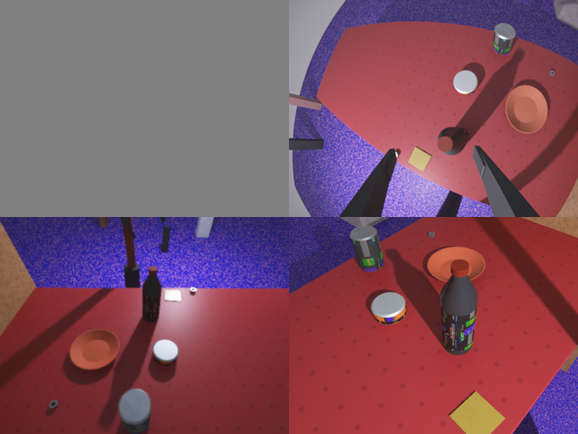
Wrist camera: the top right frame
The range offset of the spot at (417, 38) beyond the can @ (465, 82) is 138 mm.
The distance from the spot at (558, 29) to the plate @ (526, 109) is 1466 mm.
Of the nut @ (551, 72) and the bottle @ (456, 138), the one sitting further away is the nut.
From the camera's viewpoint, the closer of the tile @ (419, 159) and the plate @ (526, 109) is the plate.
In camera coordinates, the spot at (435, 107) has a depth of 498 mm.
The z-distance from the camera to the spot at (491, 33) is 467 mm.
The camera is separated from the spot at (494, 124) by 423 mm.
